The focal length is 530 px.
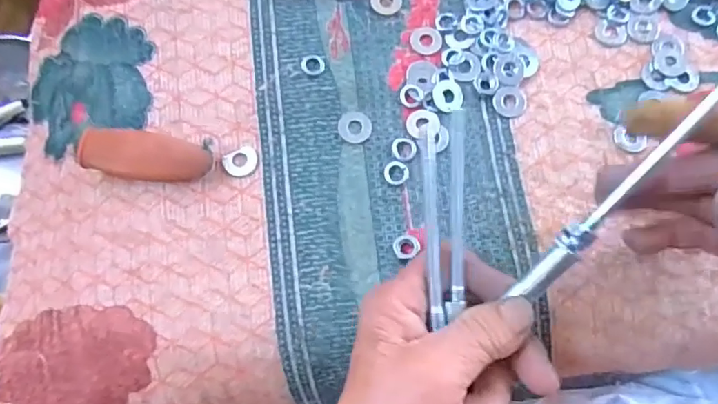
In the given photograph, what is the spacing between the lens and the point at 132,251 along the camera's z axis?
0.943ft

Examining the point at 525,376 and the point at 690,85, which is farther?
the point at 690,85

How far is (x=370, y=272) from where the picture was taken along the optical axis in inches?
11.04

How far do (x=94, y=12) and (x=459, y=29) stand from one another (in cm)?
21.8

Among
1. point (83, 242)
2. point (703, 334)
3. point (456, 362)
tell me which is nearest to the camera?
point (456, 362)

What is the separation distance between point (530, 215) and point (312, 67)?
0.148 meters

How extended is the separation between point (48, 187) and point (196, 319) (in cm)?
12.5

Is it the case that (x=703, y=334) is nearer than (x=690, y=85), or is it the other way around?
(x=703, y=334)

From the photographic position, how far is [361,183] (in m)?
0.294

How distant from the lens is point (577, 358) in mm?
276

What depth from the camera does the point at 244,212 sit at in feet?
0.954

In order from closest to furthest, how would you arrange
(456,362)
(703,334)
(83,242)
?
(456,362) < (703,334) < (83,242)

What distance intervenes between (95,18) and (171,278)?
166mm

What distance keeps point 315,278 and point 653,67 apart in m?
0.230

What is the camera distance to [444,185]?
0.960 ft

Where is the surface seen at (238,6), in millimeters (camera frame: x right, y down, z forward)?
(-71, -115, 317)

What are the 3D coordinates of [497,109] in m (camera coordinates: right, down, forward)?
(0.080, -0.053, 0.302)

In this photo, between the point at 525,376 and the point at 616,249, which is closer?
the point at 525,376

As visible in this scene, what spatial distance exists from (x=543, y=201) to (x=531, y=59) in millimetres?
85

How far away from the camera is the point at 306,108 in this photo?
0.302 m

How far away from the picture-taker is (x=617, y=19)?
31.1 centimetres

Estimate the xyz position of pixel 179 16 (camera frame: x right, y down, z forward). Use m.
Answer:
(-0.104, -0.107, 0.315)

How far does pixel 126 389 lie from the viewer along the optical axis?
0.914 feet
